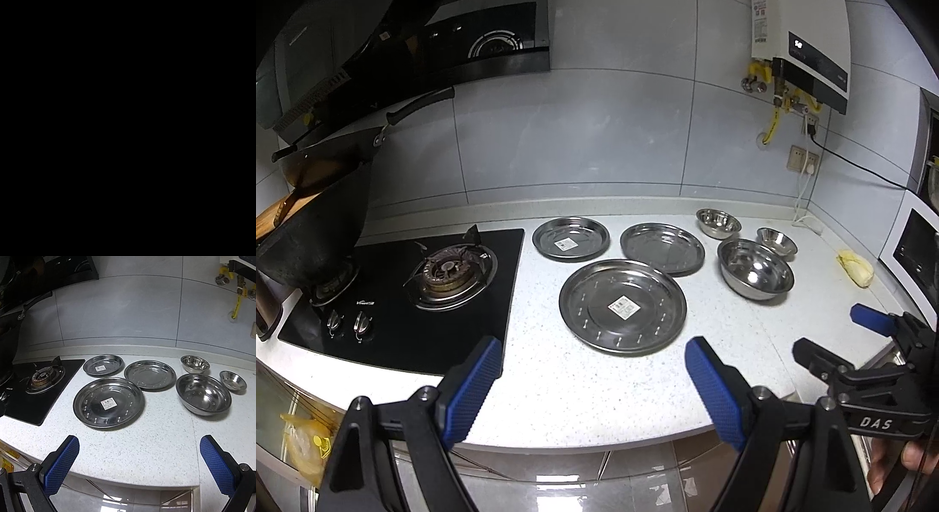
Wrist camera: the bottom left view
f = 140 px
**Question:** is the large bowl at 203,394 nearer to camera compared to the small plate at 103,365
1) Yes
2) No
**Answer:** 1) Yes

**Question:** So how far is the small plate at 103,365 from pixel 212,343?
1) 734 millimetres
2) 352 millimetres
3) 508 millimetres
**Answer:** 3) 508 millimetres

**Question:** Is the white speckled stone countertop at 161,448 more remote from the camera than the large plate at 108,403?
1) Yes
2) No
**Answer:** 2) No

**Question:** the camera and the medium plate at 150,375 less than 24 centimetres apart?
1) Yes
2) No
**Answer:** 2) No

